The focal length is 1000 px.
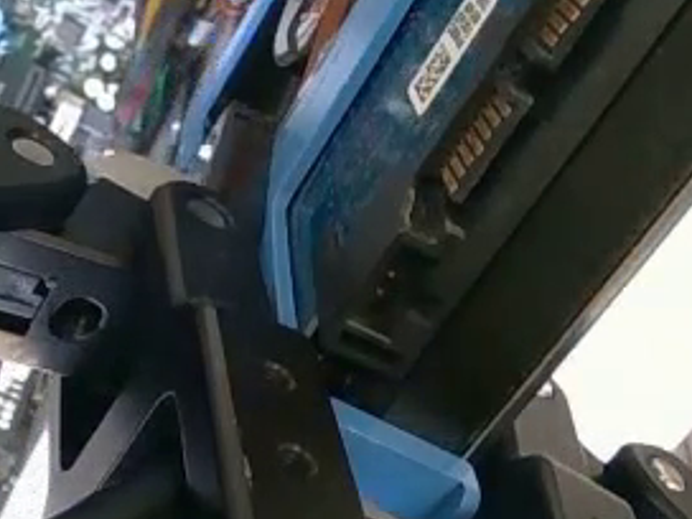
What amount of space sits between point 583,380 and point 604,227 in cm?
52.3

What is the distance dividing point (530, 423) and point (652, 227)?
29 millimetres

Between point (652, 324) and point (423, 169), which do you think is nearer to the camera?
point (423, 169)

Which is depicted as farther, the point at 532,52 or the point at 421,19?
the point at 421,19

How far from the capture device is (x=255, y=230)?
0.384ft

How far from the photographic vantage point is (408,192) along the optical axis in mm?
101

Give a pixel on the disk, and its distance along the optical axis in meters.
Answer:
(604, 19), 0.092 meters

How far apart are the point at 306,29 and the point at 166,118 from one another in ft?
0.897

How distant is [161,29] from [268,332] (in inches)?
12.48

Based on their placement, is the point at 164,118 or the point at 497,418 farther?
the point at 164,118

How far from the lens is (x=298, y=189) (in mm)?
125

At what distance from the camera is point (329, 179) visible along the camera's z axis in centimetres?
11.8

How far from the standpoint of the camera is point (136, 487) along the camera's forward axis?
0.263ft

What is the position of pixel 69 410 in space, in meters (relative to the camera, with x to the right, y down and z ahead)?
(-0.029, 0.016, 0.105)

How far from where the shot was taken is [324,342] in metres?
0.104

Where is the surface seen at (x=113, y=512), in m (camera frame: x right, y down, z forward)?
(-0.018, 0.020, 0.077)

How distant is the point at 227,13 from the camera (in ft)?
1.351

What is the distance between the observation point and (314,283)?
11.0 centimetres
